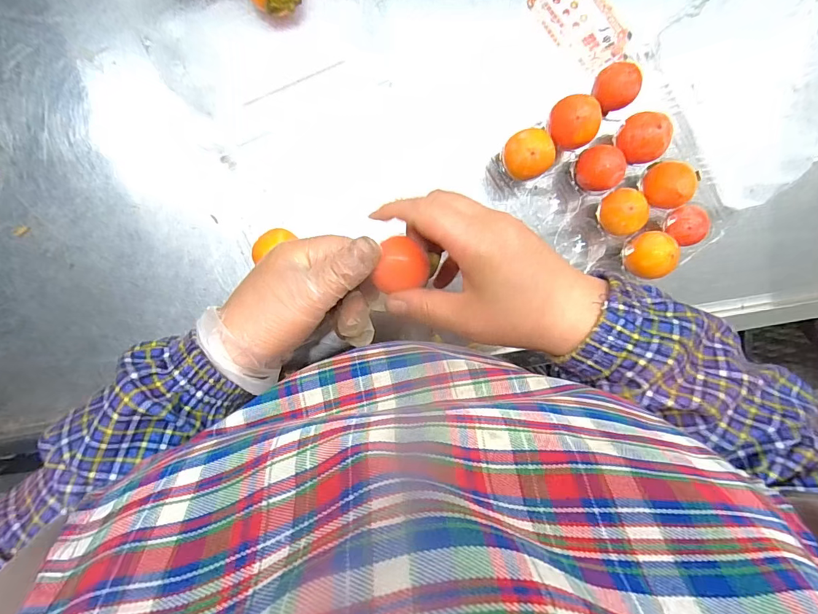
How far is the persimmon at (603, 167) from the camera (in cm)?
35.8
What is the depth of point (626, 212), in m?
0.343
